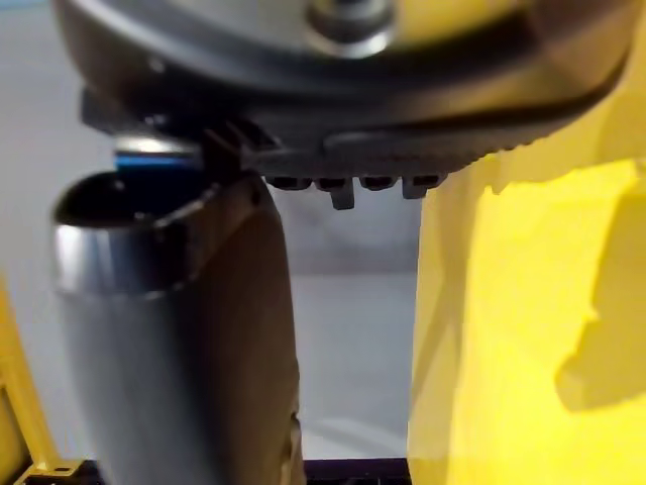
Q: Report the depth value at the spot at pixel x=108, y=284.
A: 4.3 cm
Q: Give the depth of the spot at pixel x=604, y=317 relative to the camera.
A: 12.7 cm
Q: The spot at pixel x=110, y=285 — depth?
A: 4.3 cm
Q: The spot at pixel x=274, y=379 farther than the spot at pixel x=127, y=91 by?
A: 2.6 cm
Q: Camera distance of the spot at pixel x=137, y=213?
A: 5.3 cm
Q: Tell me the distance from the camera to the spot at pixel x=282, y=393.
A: 8.1 cm
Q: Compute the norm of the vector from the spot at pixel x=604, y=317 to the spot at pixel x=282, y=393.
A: 13.6 cm
